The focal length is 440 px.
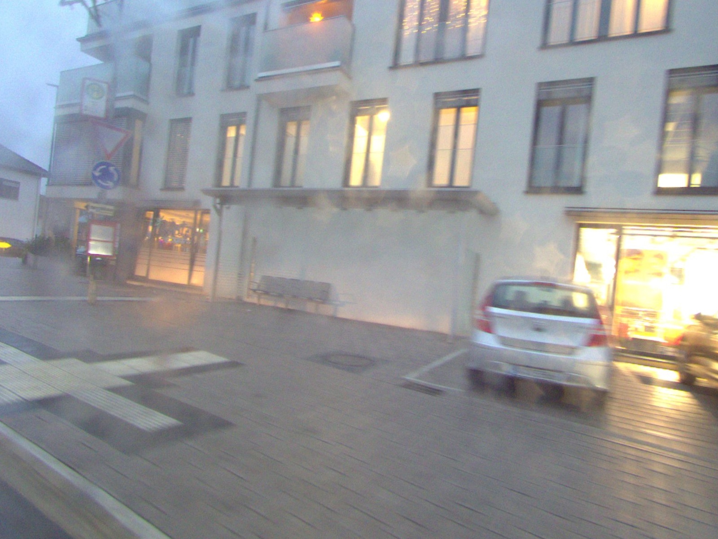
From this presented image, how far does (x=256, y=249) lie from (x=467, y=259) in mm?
6626

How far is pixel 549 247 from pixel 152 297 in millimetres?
9916

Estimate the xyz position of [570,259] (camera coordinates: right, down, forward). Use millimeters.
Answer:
(4584, -199, 9449)

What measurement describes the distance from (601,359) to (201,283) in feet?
41.9

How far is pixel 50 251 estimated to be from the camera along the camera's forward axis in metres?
17.6

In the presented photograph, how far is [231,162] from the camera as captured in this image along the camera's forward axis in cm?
1464

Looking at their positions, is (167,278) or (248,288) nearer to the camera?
(248,288)

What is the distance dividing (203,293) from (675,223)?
13.1m

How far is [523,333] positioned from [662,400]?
237cm

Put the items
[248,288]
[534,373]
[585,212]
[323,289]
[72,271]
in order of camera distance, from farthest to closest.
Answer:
[72,271] → [248,288] → [323,289] → [585,212] → [534,373]

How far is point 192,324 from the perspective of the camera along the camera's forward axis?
8289 millimetres

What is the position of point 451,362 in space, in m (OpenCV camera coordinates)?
(1.50, 1.44, 7.05)

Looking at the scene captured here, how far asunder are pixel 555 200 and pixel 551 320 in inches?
215

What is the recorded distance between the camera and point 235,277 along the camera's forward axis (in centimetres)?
1408

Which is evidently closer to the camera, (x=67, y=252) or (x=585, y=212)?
(x=585, y=212)

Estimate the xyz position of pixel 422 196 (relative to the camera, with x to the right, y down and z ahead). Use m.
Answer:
(1.32, -1.46, 9.21)

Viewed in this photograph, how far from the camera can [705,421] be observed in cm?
498

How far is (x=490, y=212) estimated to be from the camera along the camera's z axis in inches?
407

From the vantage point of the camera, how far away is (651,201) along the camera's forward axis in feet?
28.9

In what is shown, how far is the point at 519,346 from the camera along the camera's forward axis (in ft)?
17.0

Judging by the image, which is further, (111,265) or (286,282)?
(111,265)

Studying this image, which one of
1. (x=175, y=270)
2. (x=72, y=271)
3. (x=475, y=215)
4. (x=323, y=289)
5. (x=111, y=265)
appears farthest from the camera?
(x=72, y=271)

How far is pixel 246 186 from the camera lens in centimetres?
1419
